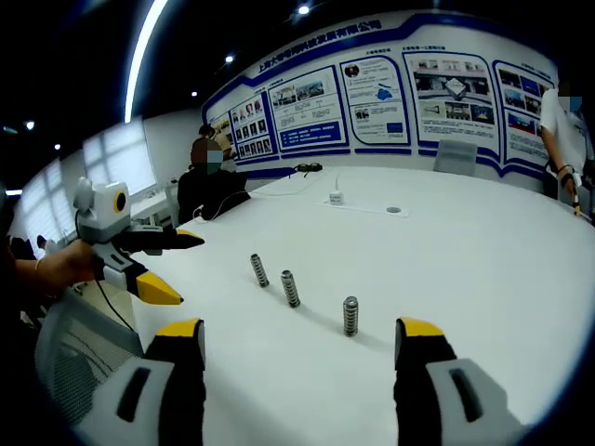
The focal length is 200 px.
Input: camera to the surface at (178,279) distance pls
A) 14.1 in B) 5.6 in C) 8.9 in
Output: A)
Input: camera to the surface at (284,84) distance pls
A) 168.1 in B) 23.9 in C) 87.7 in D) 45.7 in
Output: C)
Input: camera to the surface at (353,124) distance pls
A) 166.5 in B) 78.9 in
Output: B)
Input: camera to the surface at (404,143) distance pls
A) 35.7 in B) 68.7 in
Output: B)
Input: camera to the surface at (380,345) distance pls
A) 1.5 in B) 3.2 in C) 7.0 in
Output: C)
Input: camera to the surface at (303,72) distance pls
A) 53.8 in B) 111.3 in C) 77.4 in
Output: C)
